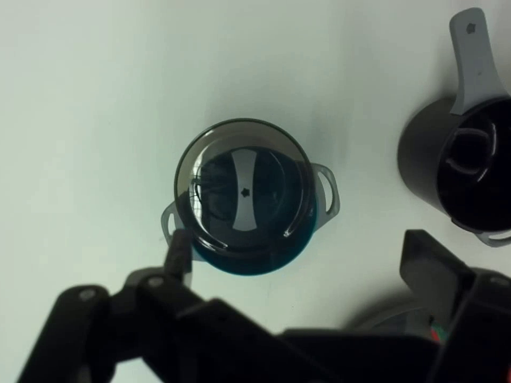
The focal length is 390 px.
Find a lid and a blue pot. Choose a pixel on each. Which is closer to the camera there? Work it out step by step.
Lid: pixel (245, 192), depth: about 29.7 cm
Blue pot: pixel (253, 267), depth: about 32.9 cm
Comparison: 29.7 < 32.9
Closer: lid
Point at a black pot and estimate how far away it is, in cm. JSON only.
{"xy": [489, 165], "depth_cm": 39.3}
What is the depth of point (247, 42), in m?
0.36
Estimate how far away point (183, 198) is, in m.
0.32
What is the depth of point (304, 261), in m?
0.43
